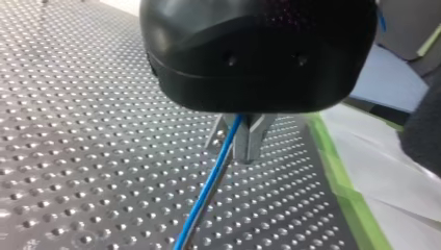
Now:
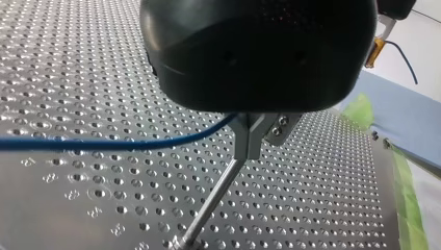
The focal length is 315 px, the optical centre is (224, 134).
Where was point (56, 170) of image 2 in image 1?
[33, 233]
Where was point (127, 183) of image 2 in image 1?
[105, 218]
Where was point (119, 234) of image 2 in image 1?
out of view
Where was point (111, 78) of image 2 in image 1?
[29, 100]
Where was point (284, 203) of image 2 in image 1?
[238, 179]
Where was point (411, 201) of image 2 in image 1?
[325, 135]
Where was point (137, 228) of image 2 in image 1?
out of view
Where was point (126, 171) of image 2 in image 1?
[97, 205]
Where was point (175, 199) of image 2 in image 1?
[152, 215]
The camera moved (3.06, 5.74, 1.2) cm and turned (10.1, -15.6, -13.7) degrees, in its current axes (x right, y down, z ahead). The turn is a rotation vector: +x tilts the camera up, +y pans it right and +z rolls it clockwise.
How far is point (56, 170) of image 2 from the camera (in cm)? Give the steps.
Match in image 1: (33, 233)
Lens distortion: small
Without the rotation = (33, 233) rotated by (-10.1, 15.6, 13.7) degrees = (106, 244)
Disparity in y = 244 - 170 = 74 px
Pixels from centre = 244 - 134 = 110 px
Depth = (focal length * move down - pixels from centre * move ahead) / disparity = (315 * 5.74 - 110 * 1.2) / 74 = (1808.1 - 132) / 74 = 1676.1 / 74 = 22.6 cm
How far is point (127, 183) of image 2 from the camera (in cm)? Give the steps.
Match in image 1: (105, 218)
Lens distortion: small
Without the rotation = (105, 218) rotated by (-10.1, 15.6, 13.7) degrees = (169, 251)
Disparity in y = 251 - 183 = 68 px
Pixels from centre = 251 - 134 = 117 px
Depth = (focal length * move down - pixels from centre * move ahead) / disparity = (315 * 5.74 - 117 * 1.2) / 68 = (1808.1 - 140.4) / 68 = 1667.7 / 68 = 24.5 cm
